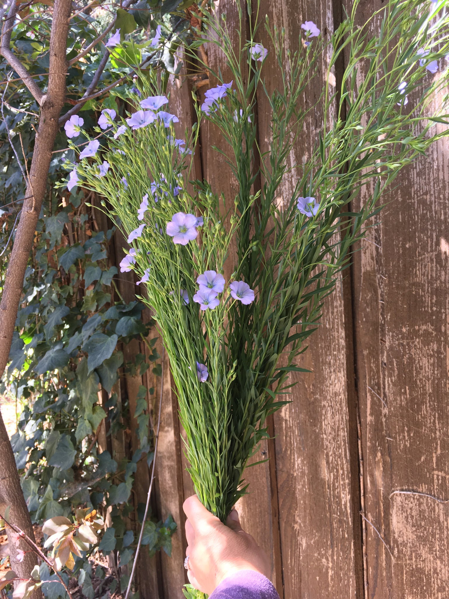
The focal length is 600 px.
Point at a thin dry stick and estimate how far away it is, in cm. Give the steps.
Pixel: (378, 535)
Endpoints: (360, 511), (394, 559)
Apparent size = √((394 - 360)² + (559 - 511)²) = 59 px
True size ≈ 8.5 cm
Depth = focal length × true size / apparent size = 600 × 8.5 / 59 = 86.4 cm
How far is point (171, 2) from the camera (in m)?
0.960
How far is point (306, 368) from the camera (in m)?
0.961
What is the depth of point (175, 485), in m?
1.264
